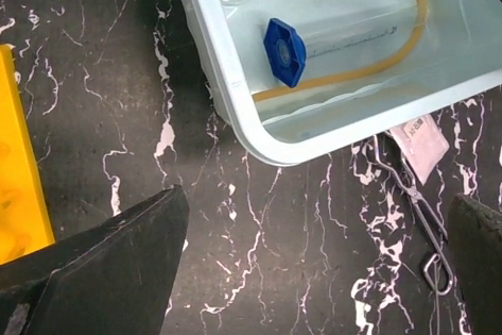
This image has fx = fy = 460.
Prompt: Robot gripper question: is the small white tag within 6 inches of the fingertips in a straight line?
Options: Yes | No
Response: No

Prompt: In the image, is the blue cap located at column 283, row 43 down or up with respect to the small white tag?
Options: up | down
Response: up

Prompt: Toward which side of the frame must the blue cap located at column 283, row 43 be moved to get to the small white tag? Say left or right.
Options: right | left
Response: right

